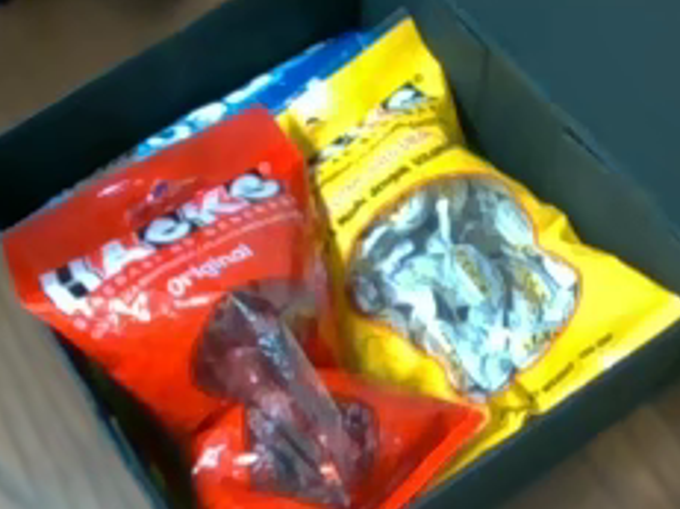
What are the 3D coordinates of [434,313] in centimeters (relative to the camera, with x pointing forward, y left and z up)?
(33.2, -3.2, -2.1)

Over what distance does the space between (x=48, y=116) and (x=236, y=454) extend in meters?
0.144

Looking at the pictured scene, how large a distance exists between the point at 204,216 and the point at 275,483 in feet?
0.305

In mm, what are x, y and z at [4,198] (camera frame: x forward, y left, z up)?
(359, 129, 21)

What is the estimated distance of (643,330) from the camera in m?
0.321

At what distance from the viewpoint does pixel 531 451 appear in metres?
0.313

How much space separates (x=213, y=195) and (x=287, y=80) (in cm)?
7.3

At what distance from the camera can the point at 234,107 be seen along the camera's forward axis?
15.01 inches

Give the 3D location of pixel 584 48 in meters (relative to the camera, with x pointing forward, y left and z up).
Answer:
(0.363, -0.087, 0.074)

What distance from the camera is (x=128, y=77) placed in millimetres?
359

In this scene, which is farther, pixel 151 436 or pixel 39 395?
pixel 39 395

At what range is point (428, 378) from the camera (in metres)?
0.329

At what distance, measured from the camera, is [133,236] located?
31.8cm

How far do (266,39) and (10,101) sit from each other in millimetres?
136

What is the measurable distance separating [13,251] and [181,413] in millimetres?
75

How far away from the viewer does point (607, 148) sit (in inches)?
12.82

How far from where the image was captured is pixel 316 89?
1.231ft

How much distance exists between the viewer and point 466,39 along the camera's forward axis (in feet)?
1.173

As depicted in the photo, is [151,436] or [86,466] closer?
[151,436]

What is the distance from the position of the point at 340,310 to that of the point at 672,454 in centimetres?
13.6
